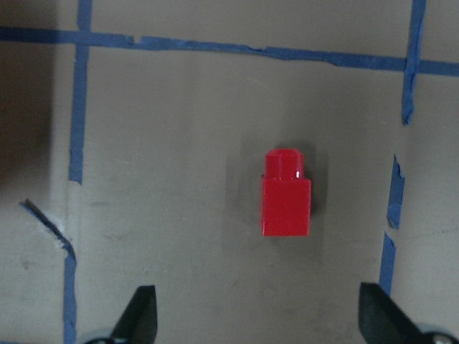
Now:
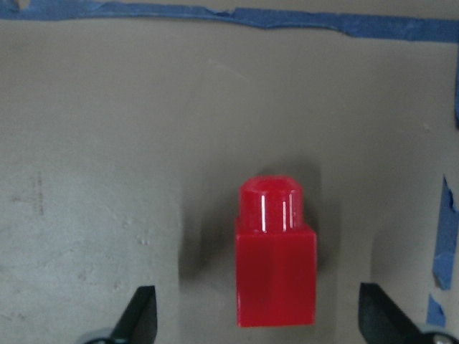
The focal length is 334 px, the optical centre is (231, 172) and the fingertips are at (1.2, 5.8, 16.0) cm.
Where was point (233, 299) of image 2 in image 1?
[257, 229]
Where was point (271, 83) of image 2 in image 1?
[286, 92]
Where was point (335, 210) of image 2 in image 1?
[324, 174]
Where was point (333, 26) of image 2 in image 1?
[326, 59]
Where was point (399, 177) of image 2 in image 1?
[365, 154]
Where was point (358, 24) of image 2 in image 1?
[341, 58]
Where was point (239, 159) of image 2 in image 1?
[264, 138]
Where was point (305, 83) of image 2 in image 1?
[307, 93]
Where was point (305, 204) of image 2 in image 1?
[305, 167]
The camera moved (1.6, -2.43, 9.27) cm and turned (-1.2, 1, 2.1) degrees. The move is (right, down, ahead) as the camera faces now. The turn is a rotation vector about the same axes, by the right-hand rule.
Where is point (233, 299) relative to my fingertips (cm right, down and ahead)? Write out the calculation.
In image 1: (257, 229)
Lens distortion: small
With the camera's turn undone = (257, 229) rotated by (1.2, -1, -2.1) degrees = (253, 221)
Disparity in y = 221 − 299 = -78 px
Pixels from centre = 221 − 172 = 49 px
Depth = (focal length × move down − pixels from centre × move ahead) / disparity = (334 × (-2.43) − 49 × 9.27) / (-78) = (-811.62 − 454.23) / (-78) = -1265.85 / (-78) = 16.2 cm
Right of the camera = (x − centre x) × depth / focal length = (233 − 231) × 16.2 / 334 = 0.1 cm
Down from the camera = (y − centre y) × depth / focal length = (299 − 172) × 16.2 / 334 = 6.2 cm
From the fingertips = (right, down, depth) − fingertips = (0.1, 6.2, 16.2) − (1.2, 5.8, 16.0) = (-1.1, 0.4, 0.2) cm
If I closed now, would that point be between the fingertips? yes
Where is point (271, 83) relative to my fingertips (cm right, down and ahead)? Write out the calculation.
In image 1: (286, 92)
Lens distortion: small
With the camera's turn undone = (286, 92) rotated by (1.2, -1, -2.1) degrees = (277, 83)
Disparity in x = 277 − 271 = 6 px, too small to triangulate
Estimated depth ≈ 15.1 cm
Right of the camera = (x − centre x) × depth / focal length = (271 − 231) × 15.1 / 334 = 1.8 cm
Down from the camera = (y − centre y) × depth / focal length = (83 − 172) × 15.1 / 334 = -4.0 cm
From the fingertips = (right, down, depth) − fingertips = (1.8, -4.0, 15.1) − (1.2, 5.8, 16.0) = (0.6, -9.8, -0.9) cm
If I closed now, would that point be between the fingertips? no
